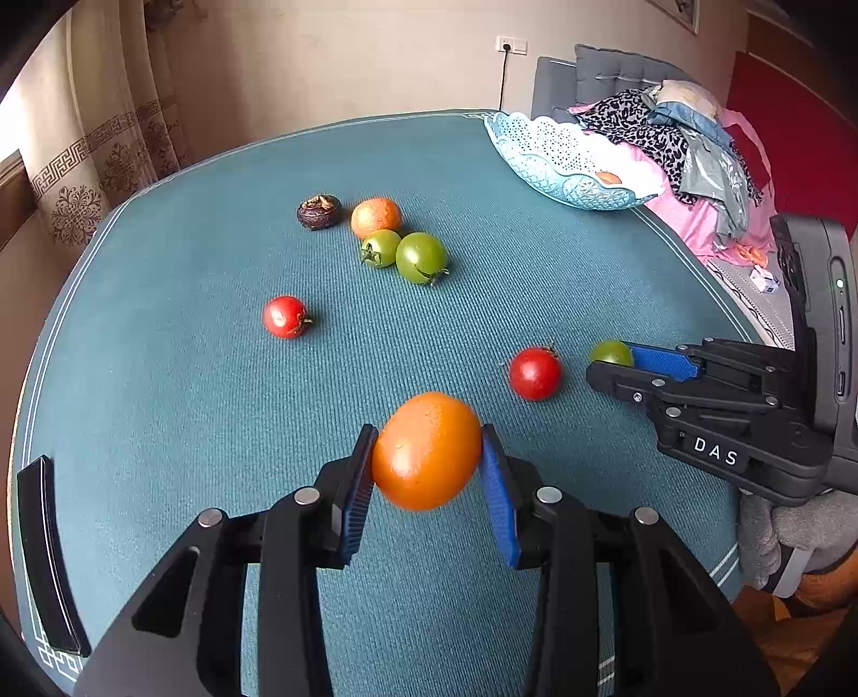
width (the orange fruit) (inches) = 1.6
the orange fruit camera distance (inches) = 3.8
